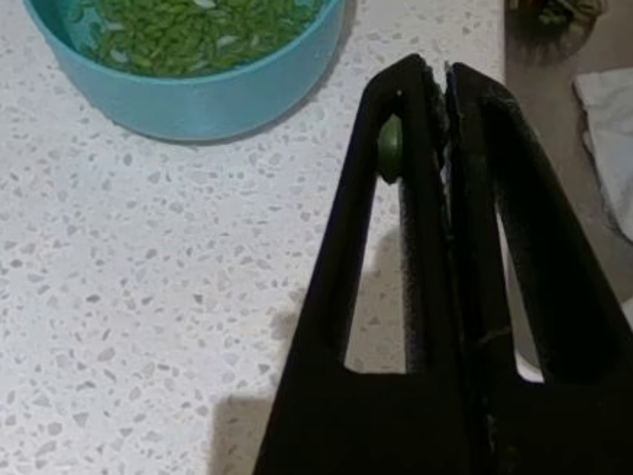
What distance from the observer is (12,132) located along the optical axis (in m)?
0.34

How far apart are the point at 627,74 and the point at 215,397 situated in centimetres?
42.1

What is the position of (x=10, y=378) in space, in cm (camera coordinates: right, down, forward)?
(-9.6, 4.4, 30.4)

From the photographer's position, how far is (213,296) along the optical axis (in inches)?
12.40

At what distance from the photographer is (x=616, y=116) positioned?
1.958 feet

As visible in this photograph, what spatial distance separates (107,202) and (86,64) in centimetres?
5.8

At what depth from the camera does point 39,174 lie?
33.4 cm

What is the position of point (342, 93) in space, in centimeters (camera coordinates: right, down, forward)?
(1.0, -5.5, 34.8)

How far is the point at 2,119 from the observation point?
1.124ft

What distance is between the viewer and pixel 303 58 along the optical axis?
300 millimetres

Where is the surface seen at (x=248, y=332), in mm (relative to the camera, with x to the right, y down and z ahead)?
(-22, 30, 310)

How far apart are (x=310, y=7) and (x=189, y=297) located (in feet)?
0.40

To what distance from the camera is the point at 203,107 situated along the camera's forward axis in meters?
0.30

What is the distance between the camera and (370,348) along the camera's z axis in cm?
30.6

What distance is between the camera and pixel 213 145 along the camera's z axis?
0.34m

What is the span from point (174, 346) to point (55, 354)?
38mm

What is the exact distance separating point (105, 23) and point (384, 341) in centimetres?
15.7
